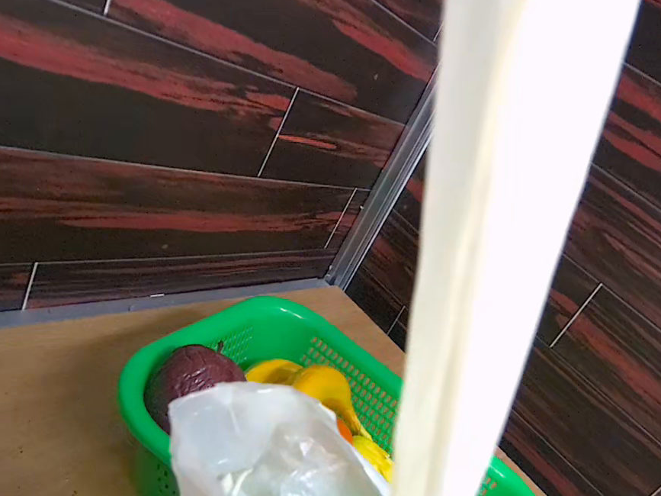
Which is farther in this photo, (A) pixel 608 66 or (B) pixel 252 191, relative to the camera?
(B) pixel 252 191

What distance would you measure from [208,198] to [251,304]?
15.4cm

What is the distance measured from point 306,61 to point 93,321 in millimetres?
342

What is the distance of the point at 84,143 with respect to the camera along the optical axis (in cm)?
47.7

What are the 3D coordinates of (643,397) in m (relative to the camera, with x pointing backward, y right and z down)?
(-0.635, 0.420, 0.186)

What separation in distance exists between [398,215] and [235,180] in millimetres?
329

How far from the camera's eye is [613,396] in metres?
0.658

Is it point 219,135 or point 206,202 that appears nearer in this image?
point 219,135

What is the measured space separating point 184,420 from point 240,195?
1.713 feet

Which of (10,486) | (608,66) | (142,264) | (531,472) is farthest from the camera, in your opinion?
(531,472)

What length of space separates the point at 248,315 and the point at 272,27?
0.262 m

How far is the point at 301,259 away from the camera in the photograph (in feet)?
2.757

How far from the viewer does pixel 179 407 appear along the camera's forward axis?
0.146 meters

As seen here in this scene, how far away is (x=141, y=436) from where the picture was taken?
33.8 centimetres

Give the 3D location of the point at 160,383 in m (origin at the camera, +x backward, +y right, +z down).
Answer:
(-0.370, -0.120, 0.092)

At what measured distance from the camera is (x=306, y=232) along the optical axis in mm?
803

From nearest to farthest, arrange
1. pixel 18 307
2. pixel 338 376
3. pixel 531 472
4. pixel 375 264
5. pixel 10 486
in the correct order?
pixel 10 486 → pixel 338 376 → pixel 18 307 → pixel 531 472 → pixel 375 264

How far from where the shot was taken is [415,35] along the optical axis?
0.710m

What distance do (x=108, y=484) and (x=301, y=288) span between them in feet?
1.582

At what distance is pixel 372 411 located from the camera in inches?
20.96

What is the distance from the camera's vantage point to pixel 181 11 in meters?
0.468

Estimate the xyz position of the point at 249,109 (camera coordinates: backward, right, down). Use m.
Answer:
(-0.580, -0.082, -0.133)

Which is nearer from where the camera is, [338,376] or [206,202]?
[338,376]
